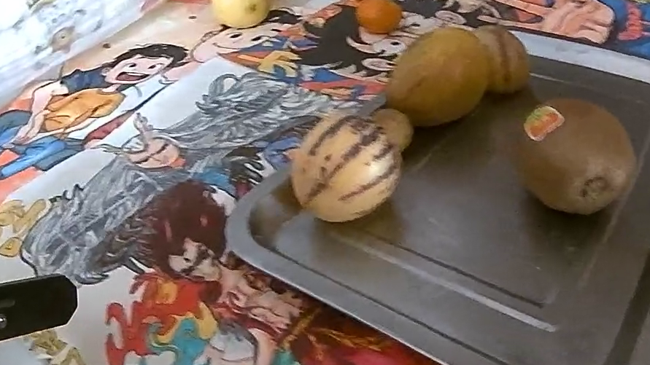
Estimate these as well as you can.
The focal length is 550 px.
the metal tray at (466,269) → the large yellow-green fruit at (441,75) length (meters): 0.120
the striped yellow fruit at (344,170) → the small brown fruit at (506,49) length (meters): 0.165
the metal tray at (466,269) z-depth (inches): 9.3
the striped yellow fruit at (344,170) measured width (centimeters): 5.1
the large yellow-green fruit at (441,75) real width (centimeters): 5.3
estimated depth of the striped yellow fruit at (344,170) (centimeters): 23.9
